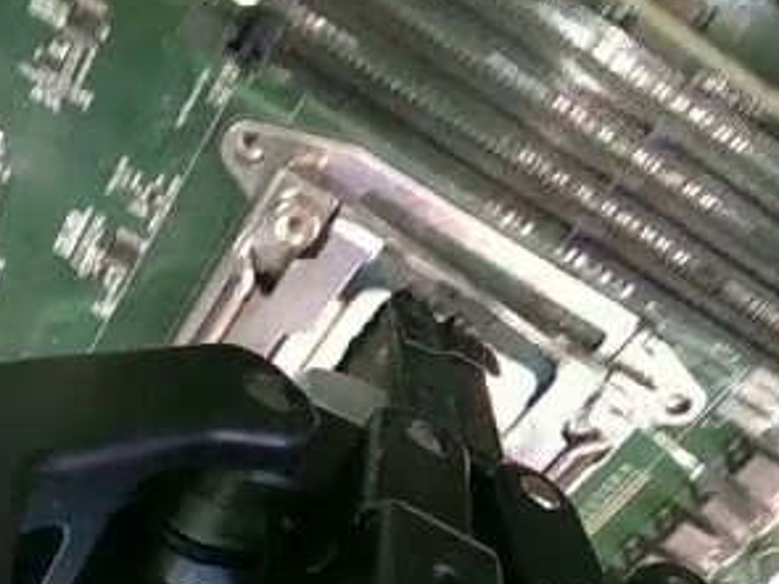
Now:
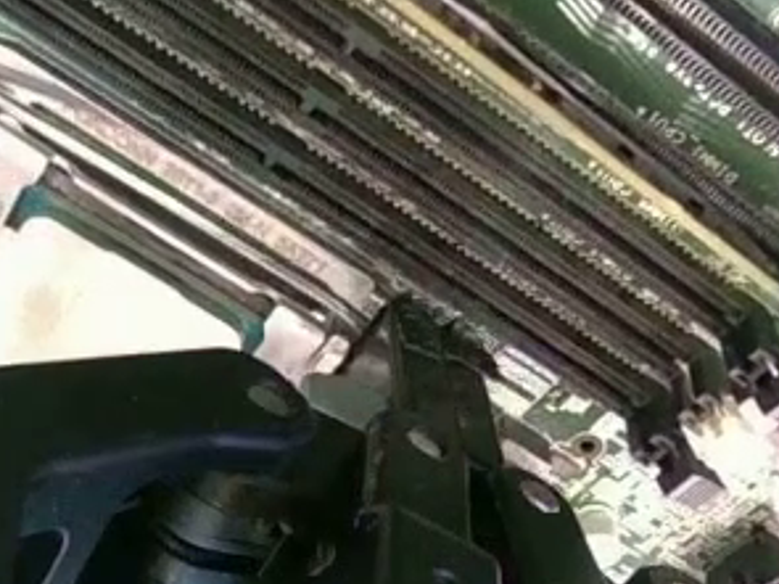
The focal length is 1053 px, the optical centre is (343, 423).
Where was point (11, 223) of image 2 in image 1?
[345, 296]
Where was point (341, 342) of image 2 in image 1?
[618, 379]
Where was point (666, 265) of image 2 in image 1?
out of view
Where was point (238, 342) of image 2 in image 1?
[531, 385]
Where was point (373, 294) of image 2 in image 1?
[646, 336]
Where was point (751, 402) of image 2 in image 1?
out of view
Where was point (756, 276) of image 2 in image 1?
out of view
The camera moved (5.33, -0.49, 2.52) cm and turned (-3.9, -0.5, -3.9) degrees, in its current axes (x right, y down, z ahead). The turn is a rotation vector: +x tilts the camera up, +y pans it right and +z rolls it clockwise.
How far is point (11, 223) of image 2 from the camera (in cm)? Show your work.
Match in image 1: (345, 296)
Lens distortion: small
Without the rotation = (345, 296) rotated by (3.9, 0.5, 3.9) degrees = (365, 223)
Parallax in x = 365 - 11 = 354 px
Pixels from centre = 365 - 343 = 22 px
Depth = (focal length * move right - pixels from centre * move ahead) / parallax = (1053 * 5.33 - 22 * 2.52) / 354 = (5612.49 - 55.44) / 354 = 5557.05 / 354 = 15.7 cm
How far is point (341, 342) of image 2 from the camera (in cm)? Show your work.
Match in image 1: (618, 379)
Lens distortion: small
Without the rotation = (618, 379) rotated by (3.9, 0.5, 3.9) degrees = (634, 326)
Parallax in x = 634 - 341 = 293 px
Pixels from centre = 634 - 343 = 291 px
Depth = (focal length * move right - pixels from centre * move ahead) / parallax = (1053 * 5.33 - 291 * 2.52) / 293 = (5612.49 - 733.32) / 293 = 4879.17 / 293 = 16.7 cm
